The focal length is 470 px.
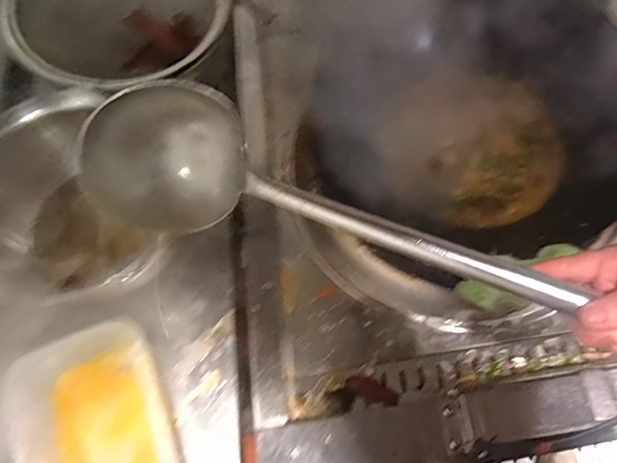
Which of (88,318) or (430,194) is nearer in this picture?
(430,194)

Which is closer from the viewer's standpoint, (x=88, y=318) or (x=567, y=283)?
(x=567, y=283)

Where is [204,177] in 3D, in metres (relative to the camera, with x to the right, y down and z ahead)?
(-0.085, -0.046, 0.425)

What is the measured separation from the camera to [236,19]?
2.833 ft

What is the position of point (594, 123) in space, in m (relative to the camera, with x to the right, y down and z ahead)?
(0.384, -0.145, 0.583)

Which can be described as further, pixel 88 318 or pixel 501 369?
pixel 88 318

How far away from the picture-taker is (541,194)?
23.80 inches

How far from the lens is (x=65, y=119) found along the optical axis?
60.1 centimetres

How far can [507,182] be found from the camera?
0.63 metres

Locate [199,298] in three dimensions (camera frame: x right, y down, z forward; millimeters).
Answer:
(-136, 88, 651)

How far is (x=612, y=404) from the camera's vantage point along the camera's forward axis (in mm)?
501

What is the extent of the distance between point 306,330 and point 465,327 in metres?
0.22

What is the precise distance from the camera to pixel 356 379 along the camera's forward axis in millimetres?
626

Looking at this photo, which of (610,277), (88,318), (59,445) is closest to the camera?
(610,277)

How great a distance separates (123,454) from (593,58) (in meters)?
0.75

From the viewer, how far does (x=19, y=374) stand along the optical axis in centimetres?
58.3

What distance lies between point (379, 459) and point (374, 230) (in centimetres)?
35.2

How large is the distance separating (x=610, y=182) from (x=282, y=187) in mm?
424

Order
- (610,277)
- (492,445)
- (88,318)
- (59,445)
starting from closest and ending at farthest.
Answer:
(610,277), (492,445), (59,445), (88,318)

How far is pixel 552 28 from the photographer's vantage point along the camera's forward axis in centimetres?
58.5

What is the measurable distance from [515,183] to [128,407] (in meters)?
0.58

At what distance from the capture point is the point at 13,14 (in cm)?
66.2

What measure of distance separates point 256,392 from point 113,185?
32.8cm
